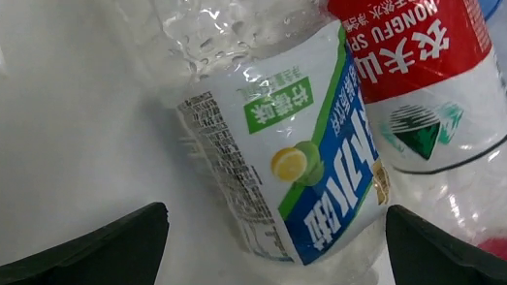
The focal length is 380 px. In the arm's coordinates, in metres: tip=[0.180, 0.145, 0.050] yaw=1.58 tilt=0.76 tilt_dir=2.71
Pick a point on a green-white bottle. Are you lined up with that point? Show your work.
Green-white bottle: pixel (290, 156)
Where the gripper would land, going straight down: (273, 212)
Offset right in the image ≈ -0.003 m
Offset up in the image ≈ 0.027 m
Image right, in the arm's axes = (cos(yaw), sin(yaw)) = (cos(1.58), sin(1.58)) = (-0.009, 1.000)
Image up, in the arm's axes = (-sin(yaw), cos(yaw)) = (-1.000, -0.009)
Move = offset right × image right + offset up × image up = -0.003 × (-0.009, 1.000) + 0.027 × (-1.000, -0.009) = (-0.027, -0.003) m
Goal = tip + move = (0.180, 0.145) + (-0.027, -0.003) = (0.153, 0.142) m
Length of the move = √((-0.027)² + (-0.003)²) = 0.027 m
Lined up (within 0.02 m)? 0.027 ≥ 0.02, so no
